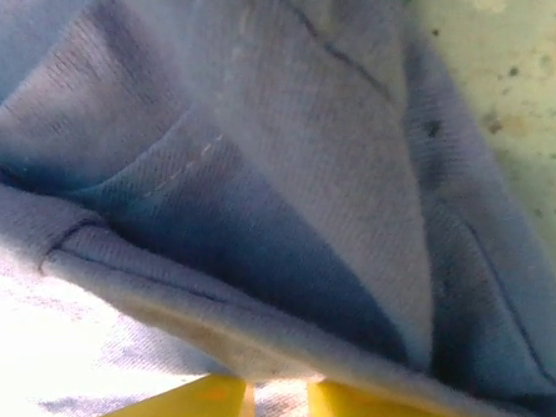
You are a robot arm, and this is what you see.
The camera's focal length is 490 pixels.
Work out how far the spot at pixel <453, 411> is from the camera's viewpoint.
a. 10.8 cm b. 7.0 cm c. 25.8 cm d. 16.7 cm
b. 7.0 cm

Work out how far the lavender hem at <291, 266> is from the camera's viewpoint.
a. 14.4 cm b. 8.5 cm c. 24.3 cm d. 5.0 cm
b. 8.5 cm

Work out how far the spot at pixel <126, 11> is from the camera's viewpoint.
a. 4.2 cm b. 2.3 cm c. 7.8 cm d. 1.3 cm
c. 7.8 cm

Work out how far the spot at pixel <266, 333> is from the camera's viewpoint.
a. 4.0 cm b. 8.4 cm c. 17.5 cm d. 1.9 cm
b. 8.4 cm

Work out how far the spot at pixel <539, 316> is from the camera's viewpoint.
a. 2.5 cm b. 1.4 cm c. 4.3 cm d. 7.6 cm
d. 7.6 cm

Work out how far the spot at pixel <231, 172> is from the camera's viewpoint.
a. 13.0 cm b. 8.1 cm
b. 8.1 cm

